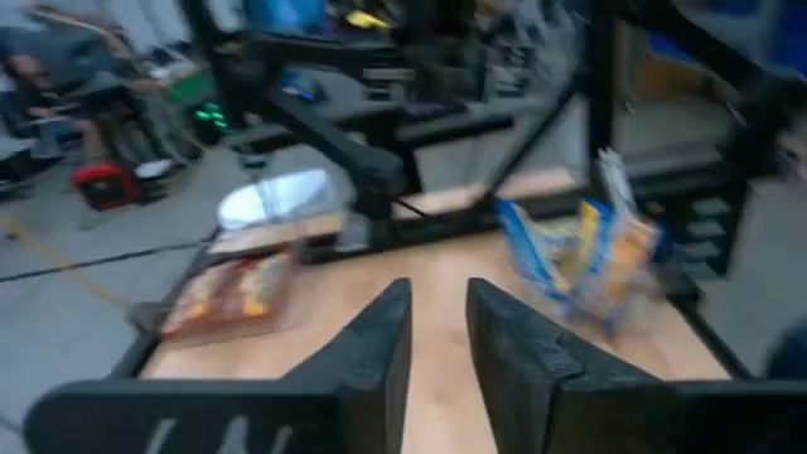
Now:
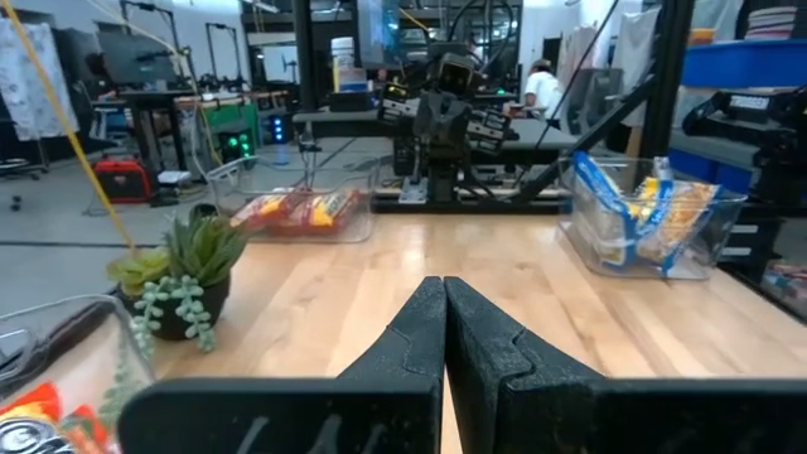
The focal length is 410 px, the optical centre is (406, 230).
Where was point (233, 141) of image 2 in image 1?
[202, 114]
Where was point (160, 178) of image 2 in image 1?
[139, 173]
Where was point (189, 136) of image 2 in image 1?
[155, 123]
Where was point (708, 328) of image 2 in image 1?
hidden
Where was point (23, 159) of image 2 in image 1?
[4, 180]
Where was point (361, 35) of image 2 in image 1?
hidden
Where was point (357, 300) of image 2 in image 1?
hidden
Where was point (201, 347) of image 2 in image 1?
out of view
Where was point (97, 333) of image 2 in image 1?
out of view
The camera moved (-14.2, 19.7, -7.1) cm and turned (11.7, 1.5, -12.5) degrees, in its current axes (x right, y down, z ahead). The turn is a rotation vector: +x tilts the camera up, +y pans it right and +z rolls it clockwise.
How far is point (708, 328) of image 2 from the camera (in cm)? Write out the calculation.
Match in image 1: hidden, so can't triangulate
Estimated depth ≈ 40.4 cm
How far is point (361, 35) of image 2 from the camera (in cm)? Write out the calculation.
Match in image 1: hidden, so can't triangulate
Estimated depth ≈ 100.8 cm
